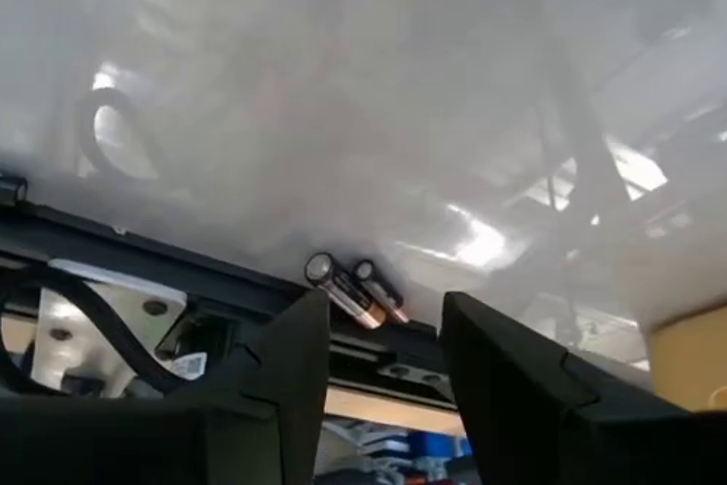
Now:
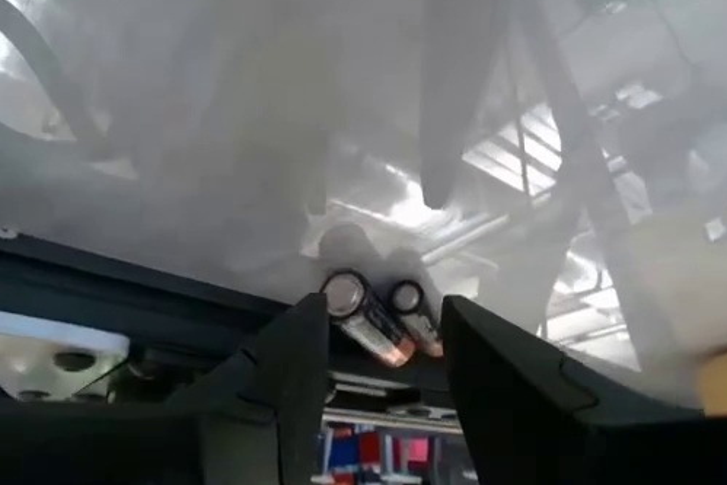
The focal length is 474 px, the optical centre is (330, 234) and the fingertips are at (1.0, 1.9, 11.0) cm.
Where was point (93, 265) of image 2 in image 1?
[168, 252]
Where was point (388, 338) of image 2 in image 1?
[357, 303]
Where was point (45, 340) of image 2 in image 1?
[139, 291]
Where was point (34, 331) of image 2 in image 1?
[133, 285]
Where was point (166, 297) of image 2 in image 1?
[211, 273]
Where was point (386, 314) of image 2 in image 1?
[352, 282]
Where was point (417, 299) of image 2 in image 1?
[370, 270]
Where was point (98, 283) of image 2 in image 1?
[170, 262]
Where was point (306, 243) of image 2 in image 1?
[303, 237]
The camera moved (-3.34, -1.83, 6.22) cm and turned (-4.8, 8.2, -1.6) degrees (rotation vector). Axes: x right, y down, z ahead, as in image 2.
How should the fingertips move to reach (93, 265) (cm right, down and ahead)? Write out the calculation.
Same point in image 1: (168, 252)
Lens distortion: small
Without the rotation = (168, 252) rotated by (4.8, -8.2, 1.6) degrees = (88, 206)
Parallax in y = 206 − 265 = -59 px
Pixels from centre = 206 − 234 = -28 px
Depth = (focal length × move down − pixels from centre × move ahead) ÷ parallax = (474 × (-1.83) − (-28) × 6.22) ÷ (-59) = (-867.42 − (-174.16)) ÷ (-59) = -693.26 ÷ (-59) = 11.8 cm
Right of the camera = (x − centre x) × depth ÷ focal length = (93 − 330) × 11.8 ÷ 474 = -5.9 cm
Down from the camera = (y − centre y) × depth ÷ focal length = (265 − 234) × 11.8 ÷ 474 = 0.8 cm
From the fingertips = (right, down, depth) − fingertips = (-5.9, 0.8, 11.8) − (1.0, 1.9, 11.0) = (-6.9, -1.1, 0.8) cm
Between the fingers? no
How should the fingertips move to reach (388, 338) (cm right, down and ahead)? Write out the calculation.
Same point in image 1: (357, 303)
Lens distortion: small
Without the rotation = (357, 303) rotated by (4.8, -8.2, 1.6) degrees = (288, 263)
Parallax in x = 288 − 388 = -100 px
Pixels from centre = 288 − 330 = -42 px
Depth = (focal length × move right − pixels from centre × move ahead) ÷ parallax = (474 × (-3.34) − (-42) × 6.22) ÷ (-100) = (-1583.16 − (-261.24)) ÷ (-100) = -1321.92 ÷ (-100) = 13.2 cm
Right of the camera = (x − centre x) × depth ÷ focal length = (388 − 330) × 13.2 ÷ 474 = 1.6 cm
Down from the camera = (y − centre y) × depth ÷ focal length = (338 − 234) × 13.2 ÷ 474 = 2.9 cm
From the fingertips = (right, down, depth) − fingertips = (1.6, 2.9, 13.2) − (1.0, 1.9, 11.0) = (0.6, 1.0, 2.2) cm
Between the fingers? no
